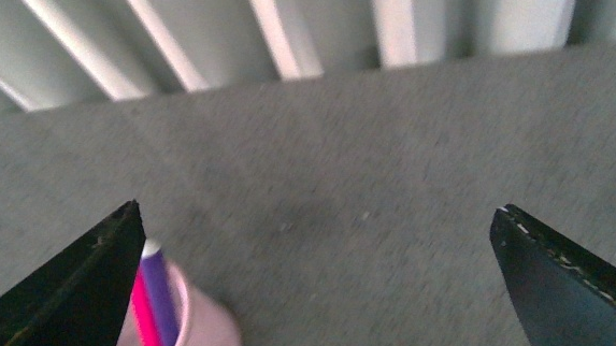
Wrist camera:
Looking at the image, the purple pen at (152, 262) is positioned relative to the pink cup at (210, 342) in this vertical direction: up.
Horizontally, the purple pen at (152, 262) falls on this side of the gripper in the photo: left
Side of the pink cup at (210, 342) the gripper is on (as seen in the image): right
